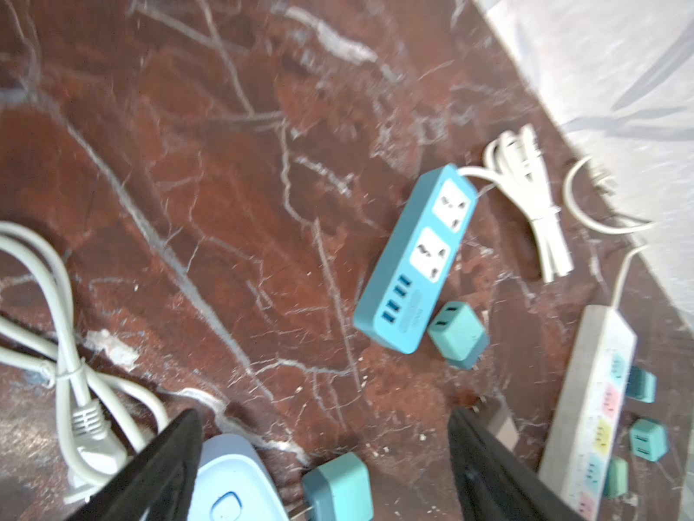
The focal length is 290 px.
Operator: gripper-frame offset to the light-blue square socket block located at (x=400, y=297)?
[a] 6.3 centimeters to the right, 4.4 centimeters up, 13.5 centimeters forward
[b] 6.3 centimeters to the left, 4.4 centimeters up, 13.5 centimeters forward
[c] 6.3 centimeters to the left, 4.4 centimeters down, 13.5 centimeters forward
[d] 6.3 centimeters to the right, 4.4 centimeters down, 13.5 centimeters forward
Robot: d
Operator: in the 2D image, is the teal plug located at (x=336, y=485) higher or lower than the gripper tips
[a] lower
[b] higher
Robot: a
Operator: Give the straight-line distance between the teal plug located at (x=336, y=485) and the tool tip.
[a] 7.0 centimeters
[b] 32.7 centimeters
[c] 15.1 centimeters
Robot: c
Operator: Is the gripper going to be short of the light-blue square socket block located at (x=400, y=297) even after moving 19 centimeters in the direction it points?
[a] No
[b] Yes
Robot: a
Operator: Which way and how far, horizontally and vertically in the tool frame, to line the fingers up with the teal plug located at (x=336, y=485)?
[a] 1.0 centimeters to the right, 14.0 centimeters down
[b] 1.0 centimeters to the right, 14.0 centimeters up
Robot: a
